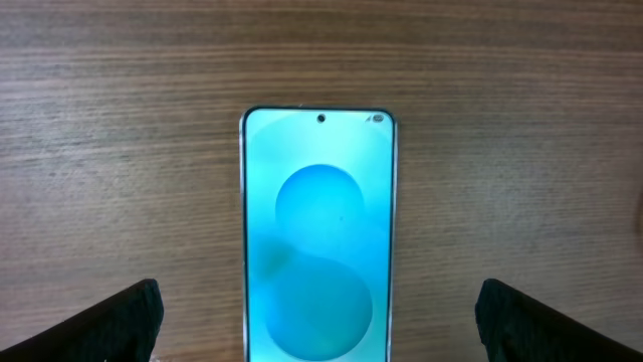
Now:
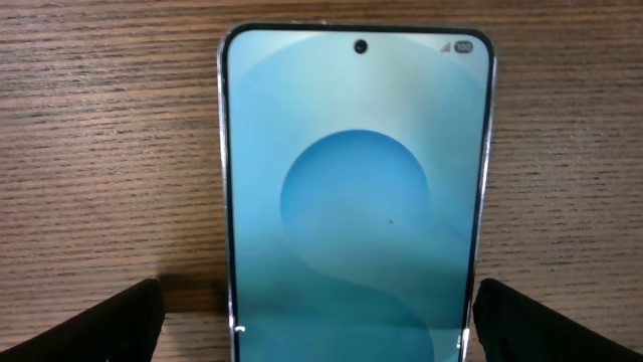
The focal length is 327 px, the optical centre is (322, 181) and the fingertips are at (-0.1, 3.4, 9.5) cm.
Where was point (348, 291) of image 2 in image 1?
[317, 262]
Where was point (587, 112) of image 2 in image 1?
[454, 152]
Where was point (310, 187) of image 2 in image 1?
[294, 198]
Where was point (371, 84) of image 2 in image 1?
[327, 139]
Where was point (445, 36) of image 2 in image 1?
[368, 112]
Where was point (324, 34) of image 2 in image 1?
[300, 112]
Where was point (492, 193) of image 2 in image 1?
[403, 201]
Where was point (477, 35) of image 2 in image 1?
[386, 111]
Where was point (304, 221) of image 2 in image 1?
[292, 218]
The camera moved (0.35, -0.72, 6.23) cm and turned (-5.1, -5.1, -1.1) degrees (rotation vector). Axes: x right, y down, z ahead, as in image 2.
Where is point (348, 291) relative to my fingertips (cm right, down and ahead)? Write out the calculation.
Match in image 1: (317, 262)
Lens distortion: small
Without the rotation = (317, 262) rotated by (5.1, 5.1, 1.1) degrees = (345, 232)
Shift in y = 232 − 291 = -59 px
Pixels from centre = 232 − 181 = 51 px
Depth = (focal length × move down − pixels from centre × move ahead) ÷ shift = (327 × (-0.72) − 51 × 6.23) ÷ (-59) = (-235.44 − 317.73) ÷ (-59) = -553.17 ÷ (-59) = 9.4 cm
Right of the camera = (x − centre x) × depth ÷ focal length = (348 − 322) × 9.4 ÷ 327 = 0.7 cm
Down from the camera = (y − centre y) × depth ÷ focal length = (291 − 181) × 9.4 ÷ 327 = 3.2 cm
Offset = (right, down, depth) − fingertips = (0.7, 3.2, 9.4) − (-0.1, 3.4, 9.5) = (0.8, -0.2, -0.1) cm
Is that point where the fingertips would close? yes
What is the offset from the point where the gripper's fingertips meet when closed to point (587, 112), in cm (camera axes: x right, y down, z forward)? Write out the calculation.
Match in image 1: (454, 152)
Lens distortion: small
Without the rotation = (454, 152) rotated by (5.1, 5.1, 1.1) degrees = (492, 123)
Shift in x = 492 − 587 = -95 px
Pixels from centre = 492 − 322 = 170 px
Depth = (focal length × move right − pixels from centre × move ahead) ÷ shift = (327 × 0.35 − 170 × 6.23) ÷ (-95) = (114.45 − 1059.1) ÷ (-95) = -944.65 ÷ (-95) = 9.9 cm
Right of the camera ≈ 8.2 cm
Down from the camera ≈ -2.2 cm
Offset = (right, down, depth) − fingertips = (8.2, -2.2, 9.9) − (-0.1, 3.4, 9.5) = (8.3, -5.6, 0.4) cm
Is that point where the fingertips would close? no
